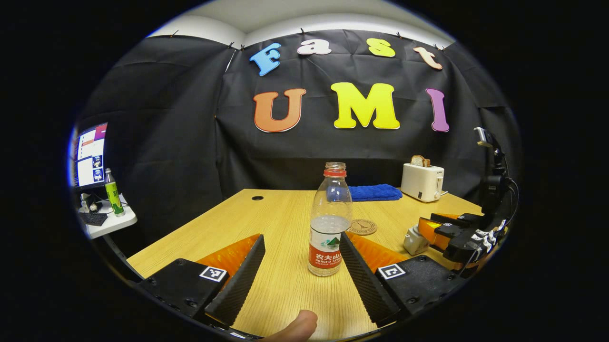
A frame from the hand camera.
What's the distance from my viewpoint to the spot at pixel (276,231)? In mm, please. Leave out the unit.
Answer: 345
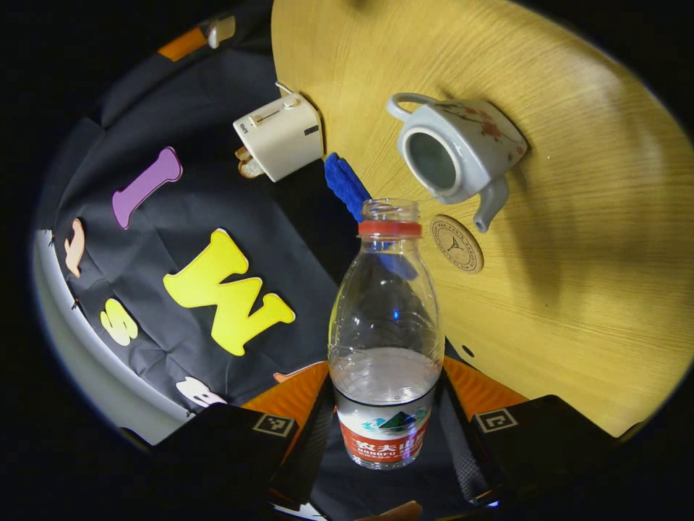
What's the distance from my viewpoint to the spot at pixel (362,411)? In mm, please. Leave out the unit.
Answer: 86
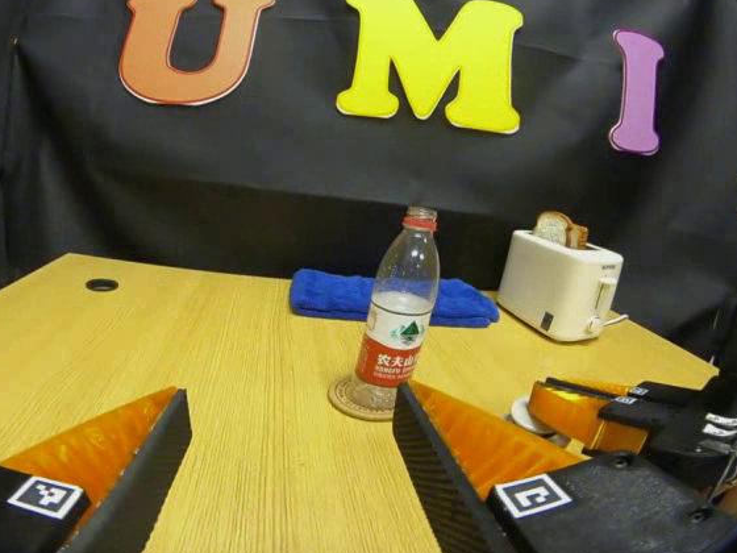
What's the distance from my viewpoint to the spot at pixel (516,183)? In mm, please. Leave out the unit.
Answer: 715
